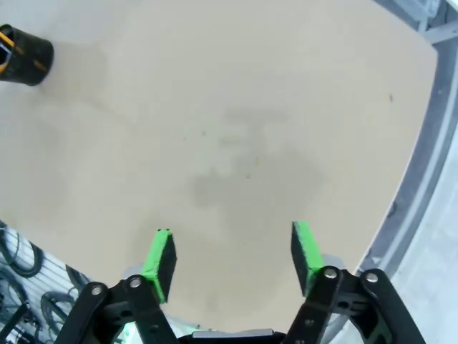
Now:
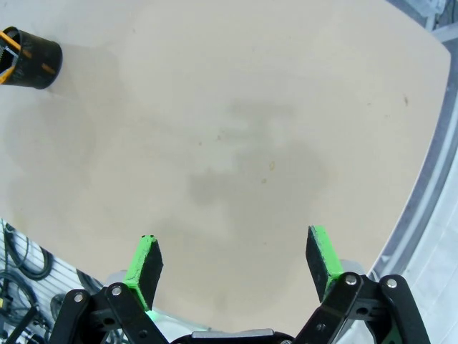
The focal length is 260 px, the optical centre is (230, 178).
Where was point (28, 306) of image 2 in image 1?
[19, 303]
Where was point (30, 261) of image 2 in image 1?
[20, 258]
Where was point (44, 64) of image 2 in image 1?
[36, 61]
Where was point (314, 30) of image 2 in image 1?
[300, 29]
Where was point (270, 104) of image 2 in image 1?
[255, 102]
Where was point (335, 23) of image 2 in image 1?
[322, 22]
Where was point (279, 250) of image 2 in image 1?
[264, 247]
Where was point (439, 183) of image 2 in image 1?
[431, 185]
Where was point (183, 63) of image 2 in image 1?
[170, 61]
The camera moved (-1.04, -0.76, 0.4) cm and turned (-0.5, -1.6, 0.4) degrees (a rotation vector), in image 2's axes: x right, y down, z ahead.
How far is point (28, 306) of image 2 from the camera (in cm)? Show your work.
Same point in image 1: (19, 303)
Lens distortion: too large to triangulate
Depth: about 53.3 cm
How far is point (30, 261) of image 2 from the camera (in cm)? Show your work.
Same point in image 1: (20, 258)
Lens distortion: too large to triangulate
Depth: about 52.4 cm
